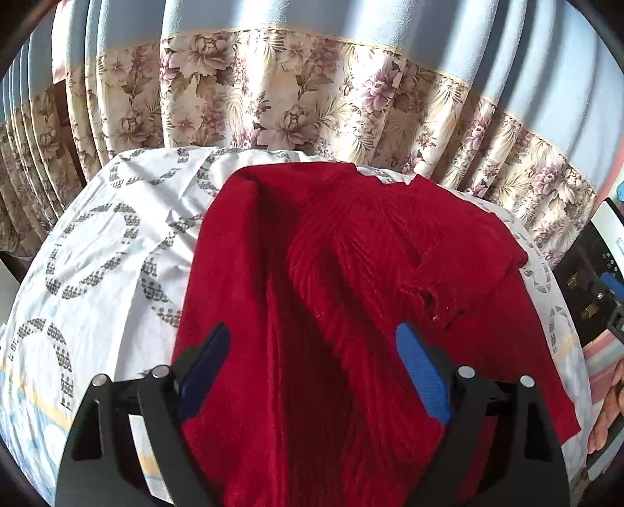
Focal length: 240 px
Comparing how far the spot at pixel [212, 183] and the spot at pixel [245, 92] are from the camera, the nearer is the spot at pixel [212, 183].
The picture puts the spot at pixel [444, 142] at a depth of forty-eight centimetres.
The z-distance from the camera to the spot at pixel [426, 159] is fifty-three centimetres.
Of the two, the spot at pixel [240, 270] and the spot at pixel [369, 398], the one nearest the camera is the spot at pixel [369, 398].
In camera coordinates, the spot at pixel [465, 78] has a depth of thirty-four centimetres.
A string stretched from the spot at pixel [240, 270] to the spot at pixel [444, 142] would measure fifty-six centimetres.
